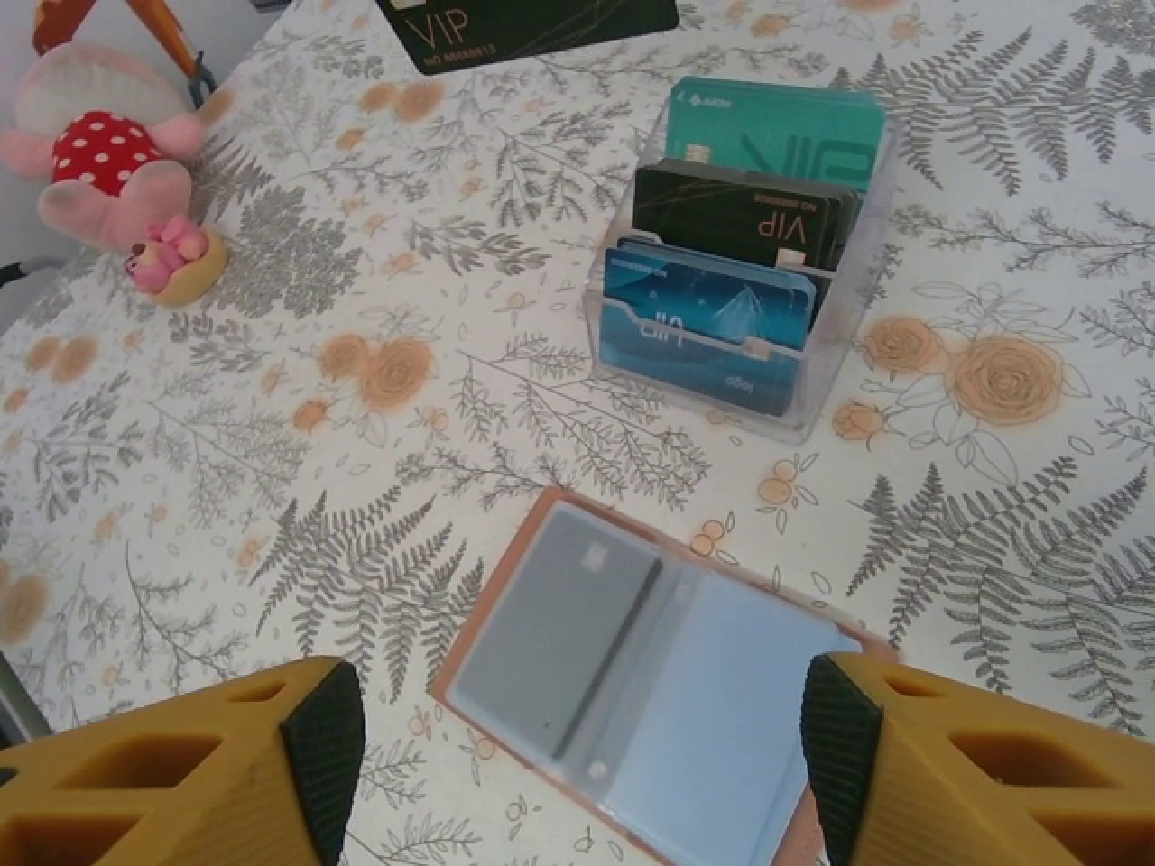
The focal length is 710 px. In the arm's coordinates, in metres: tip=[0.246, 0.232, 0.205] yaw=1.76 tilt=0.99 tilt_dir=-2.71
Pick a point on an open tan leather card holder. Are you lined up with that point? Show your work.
Open tan leather card holder: at (722, 693)
Where the gripper would land, going straight down: (764, 758)
Gap right in the picture ≈ -0.012 m
Gap up in the picture ≈ 0.023 m
Picture right, in the arm's axes = (cos(yaw), sin(yaw)) = (cos(1.76), sin(1.76)) = (-0.188, 0.982)
Picture up, in the arm's axes = (-sin(yaw), cos(yaw)) = (-0.982, -0.188)
Move = gap right × picture right + gap up × picture up = -0.012 × (-0.188, 0.982) + 0.023 × (-0.982, -0.188) = (-0.020, -0.016) m
Target = tip + move = (0.246, 0.232) + (-0.020, -0.016) = (0.226, 0.216) m
Length of the move = √((-0.020)² + (-0.016)²) = 0.026 m
Lined up (within 0.02 m)? 0.026 ≥ 0.02, so no
